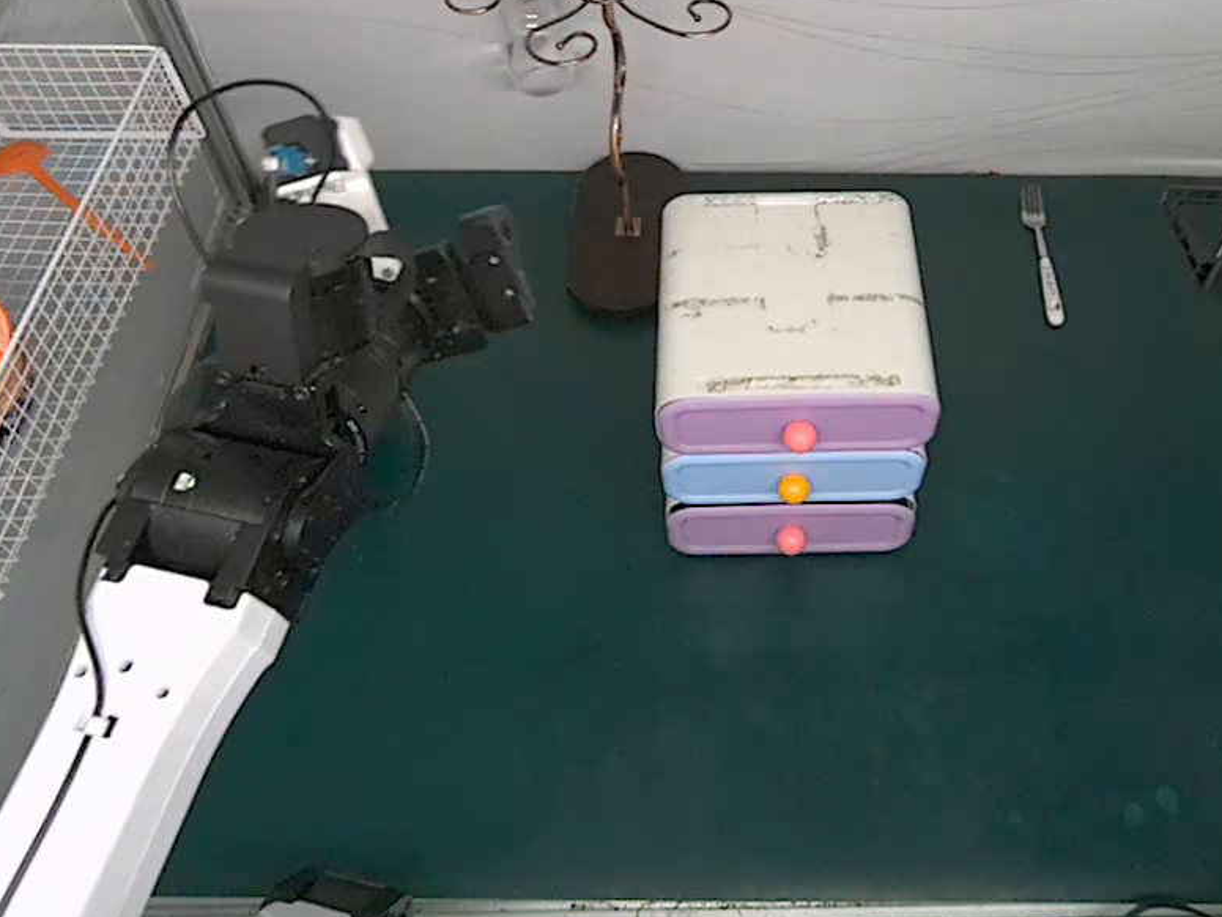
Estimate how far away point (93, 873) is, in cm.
39.8
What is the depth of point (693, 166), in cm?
124.6
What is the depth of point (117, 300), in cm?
71.3
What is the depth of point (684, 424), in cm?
81.0
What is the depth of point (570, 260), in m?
1.152
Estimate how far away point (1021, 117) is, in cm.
122.7
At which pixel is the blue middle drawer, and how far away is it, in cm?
(687, 478), 86.5 cm
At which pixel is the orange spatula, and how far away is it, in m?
(24, 158), 0.803 m
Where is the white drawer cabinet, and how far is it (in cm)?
(796, 292), 84.8 cm
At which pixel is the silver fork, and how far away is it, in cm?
(1033, 199), 121.4 cm
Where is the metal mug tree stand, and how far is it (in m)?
(625, 215), 1.150 m
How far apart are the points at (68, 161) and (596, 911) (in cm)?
64.3
